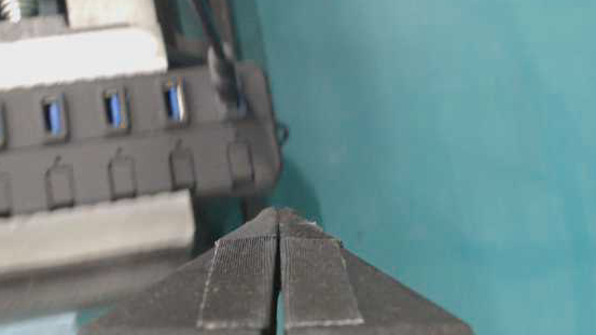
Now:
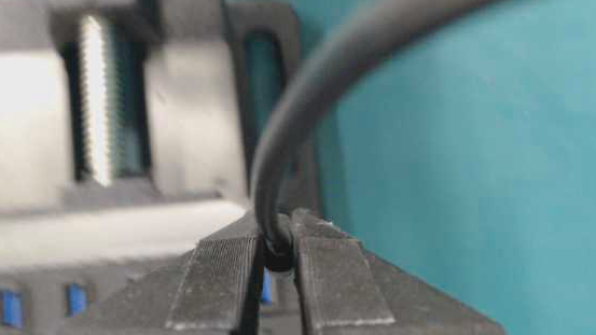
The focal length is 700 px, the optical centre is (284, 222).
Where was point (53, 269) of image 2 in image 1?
out of view
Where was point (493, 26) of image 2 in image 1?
out of view
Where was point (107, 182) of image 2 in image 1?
[21, 20]
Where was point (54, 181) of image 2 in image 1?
out of view
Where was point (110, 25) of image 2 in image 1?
out of view
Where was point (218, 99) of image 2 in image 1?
out of view
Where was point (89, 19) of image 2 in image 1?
out of view
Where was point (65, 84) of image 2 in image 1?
out of view
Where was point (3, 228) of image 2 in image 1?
out of view
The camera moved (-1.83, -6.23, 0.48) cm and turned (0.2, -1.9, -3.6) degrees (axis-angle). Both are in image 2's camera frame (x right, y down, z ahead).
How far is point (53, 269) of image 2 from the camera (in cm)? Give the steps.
Same point in image 1: out of view, so can't triangulate
Depth by eye ≈ 23.0 cm
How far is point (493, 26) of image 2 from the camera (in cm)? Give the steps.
Same point in image 1: out of view, so can't triangulate
Depth by eye ≈ 32.8 cm
